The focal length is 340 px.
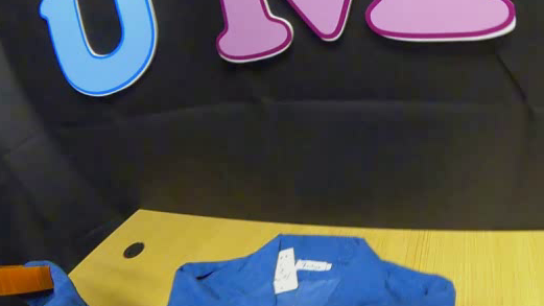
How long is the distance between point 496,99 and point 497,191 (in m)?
0.154

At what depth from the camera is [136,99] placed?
0.569m

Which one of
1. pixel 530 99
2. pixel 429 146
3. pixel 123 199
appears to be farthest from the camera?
pixel 123 199

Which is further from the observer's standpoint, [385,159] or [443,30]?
[385,159]

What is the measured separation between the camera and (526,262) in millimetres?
326

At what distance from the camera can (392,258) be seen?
434 mm

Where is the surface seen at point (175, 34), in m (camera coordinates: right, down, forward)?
(-0.152, -0.197, 0.454)

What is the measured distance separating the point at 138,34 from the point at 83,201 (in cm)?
47.8

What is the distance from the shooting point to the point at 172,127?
1.875 ft

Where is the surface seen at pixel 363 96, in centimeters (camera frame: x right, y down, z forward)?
(10.8, -7.9, 38.7)

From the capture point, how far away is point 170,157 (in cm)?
62.5

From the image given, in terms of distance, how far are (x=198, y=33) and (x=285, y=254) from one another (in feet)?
1.285

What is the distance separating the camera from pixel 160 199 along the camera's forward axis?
73.8cm

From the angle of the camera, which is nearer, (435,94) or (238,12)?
(435,94)

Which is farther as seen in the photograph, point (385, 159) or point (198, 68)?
point (198, 68)

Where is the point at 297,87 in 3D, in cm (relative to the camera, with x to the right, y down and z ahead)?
(2.9, -9.6, 42.1)

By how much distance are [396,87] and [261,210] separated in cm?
35.9

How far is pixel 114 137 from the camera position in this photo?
64.3cm

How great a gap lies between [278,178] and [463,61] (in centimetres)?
33.9

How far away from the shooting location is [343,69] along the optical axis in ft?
1.242

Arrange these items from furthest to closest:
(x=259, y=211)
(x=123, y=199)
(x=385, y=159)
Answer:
(x=123, y=199) → (x=259, y=211) → (x=385, y=159)

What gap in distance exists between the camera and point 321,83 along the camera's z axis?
403 millimetres

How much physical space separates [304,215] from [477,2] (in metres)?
0.452
